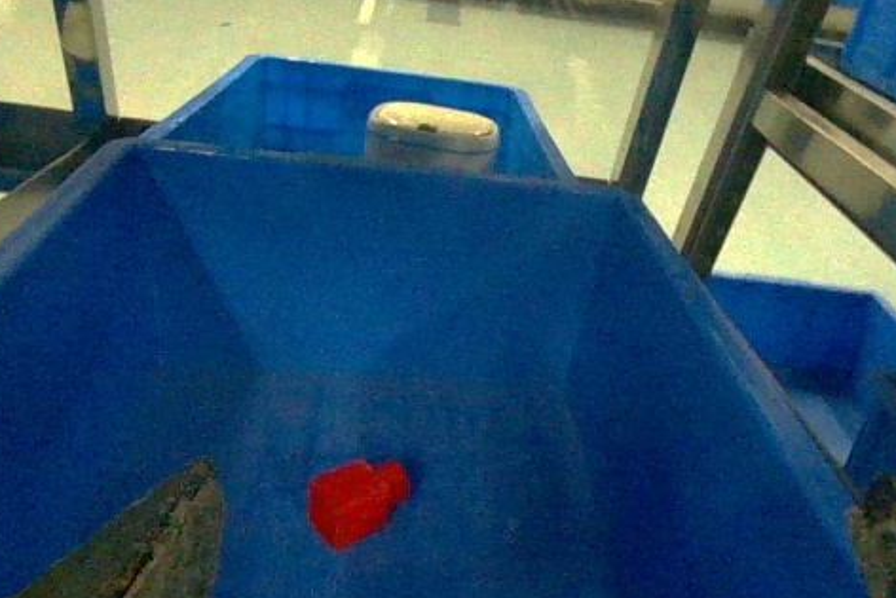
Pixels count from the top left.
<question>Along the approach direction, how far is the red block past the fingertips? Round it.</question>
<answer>10 inches</answer>
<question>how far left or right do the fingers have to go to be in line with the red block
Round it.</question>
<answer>left: 3 inches</answer>
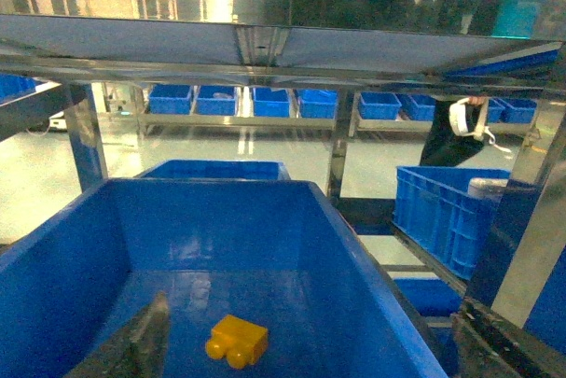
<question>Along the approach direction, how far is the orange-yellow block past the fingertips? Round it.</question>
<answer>10 inches</answer>
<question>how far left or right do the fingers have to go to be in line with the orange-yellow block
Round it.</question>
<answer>left: 2 inches</answer>
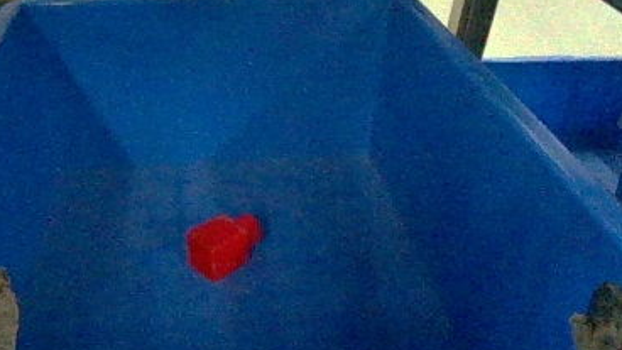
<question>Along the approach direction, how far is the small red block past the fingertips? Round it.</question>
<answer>13 inches</answer>
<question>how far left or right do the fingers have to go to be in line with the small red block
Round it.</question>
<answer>left: 1 inch</answer>
